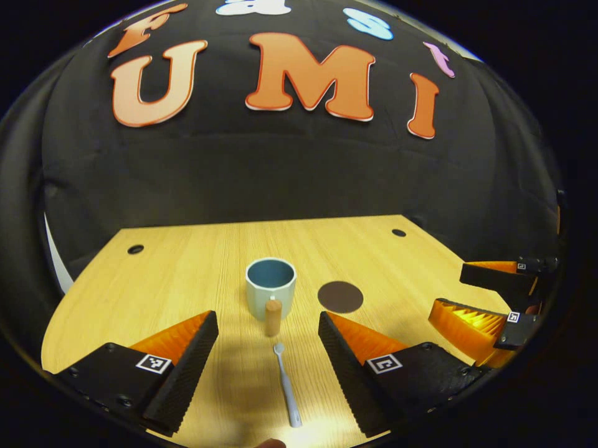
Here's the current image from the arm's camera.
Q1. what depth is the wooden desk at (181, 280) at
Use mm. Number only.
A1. 344

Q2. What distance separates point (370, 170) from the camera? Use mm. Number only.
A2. 603

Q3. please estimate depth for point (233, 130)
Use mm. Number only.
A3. 471

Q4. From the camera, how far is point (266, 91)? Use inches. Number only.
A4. 16

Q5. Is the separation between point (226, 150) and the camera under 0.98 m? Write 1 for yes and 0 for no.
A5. 1

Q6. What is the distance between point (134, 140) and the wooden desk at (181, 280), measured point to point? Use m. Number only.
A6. 0.48

